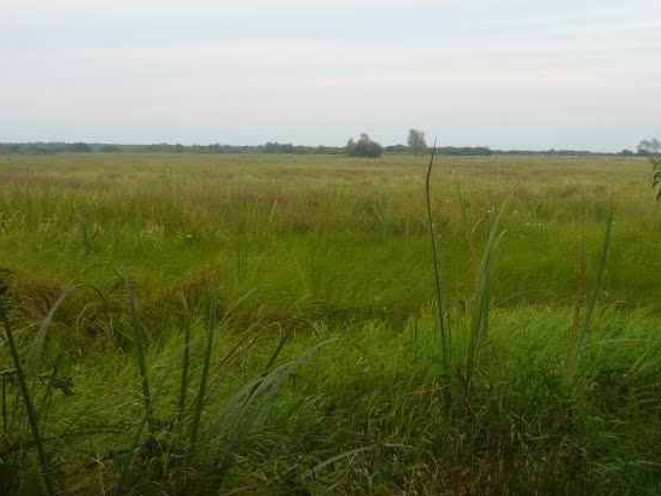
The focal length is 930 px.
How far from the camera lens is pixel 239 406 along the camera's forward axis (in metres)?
3.92

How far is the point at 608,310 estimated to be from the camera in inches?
264

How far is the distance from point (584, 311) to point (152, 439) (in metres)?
4.53

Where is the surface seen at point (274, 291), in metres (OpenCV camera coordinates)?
(-0.41, 0.33, 7.10)

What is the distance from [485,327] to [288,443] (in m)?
1.20

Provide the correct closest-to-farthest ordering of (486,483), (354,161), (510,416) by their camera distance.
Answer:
1. (486,483)
2. (510,416)
3. (354,161)

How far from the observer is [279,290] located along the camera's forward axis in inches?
282

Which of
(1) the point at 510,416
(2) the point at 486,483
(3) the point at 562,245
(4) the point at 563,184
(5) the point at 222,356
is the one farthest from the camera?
(4) the point at 563,184

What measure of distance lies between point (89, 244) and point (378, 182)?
12486 millimetres

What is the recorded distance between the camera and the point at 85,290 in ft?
22.5

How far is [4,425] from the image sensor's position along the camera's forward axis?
3.47 meters

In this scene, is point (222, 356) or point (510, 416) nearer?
point (510, 416)

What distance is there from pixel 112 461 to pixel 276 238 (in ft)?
20.8

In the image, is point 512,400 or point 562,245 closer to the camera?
point 512,400

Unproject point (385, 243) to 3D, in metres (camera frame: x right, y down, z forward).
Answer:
(0.59, -0.05, 9.94)

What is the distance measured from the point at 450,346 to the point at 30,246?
5379mm

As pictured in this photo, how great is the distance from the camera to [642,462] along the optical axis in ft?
13.4

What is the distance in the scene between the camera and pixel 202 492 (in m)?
3.45

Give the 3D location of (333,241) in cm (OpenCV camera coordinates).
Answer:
(4, -7, 1005)

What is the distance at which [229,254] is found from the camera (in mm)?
8967

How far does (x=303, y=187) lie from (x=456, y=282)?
28.1 ft

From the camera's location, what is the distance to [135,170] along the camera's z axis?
31.8m

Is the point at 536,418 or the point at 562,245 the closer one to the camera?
the point at 536,418
